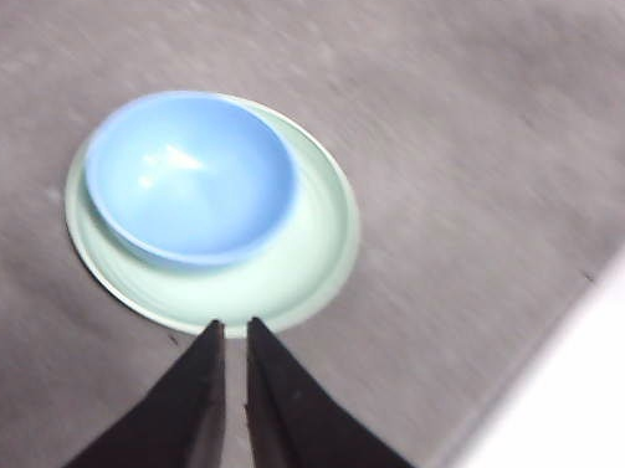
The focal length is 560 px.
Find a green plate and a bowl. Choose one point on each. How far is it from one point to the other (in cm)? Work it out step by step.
Green plate: pixel (295, 277), depth: about 39.5 cm
Bowl: pixel (190, 175), depth: about 42.2 cm
Gap across the image: about 10.5 cm
Depth gap = 42.2 - 39.5 = 2.7 cm
Distance = sqrt(gap across the image^2 + depth gap^2) = sqrt(10.5^2 + 2.7^2) = 10.8 cm
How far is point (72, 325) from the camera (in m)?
0.352
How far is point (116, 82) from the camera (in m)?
0.481
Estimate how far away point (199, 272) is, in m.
0.383
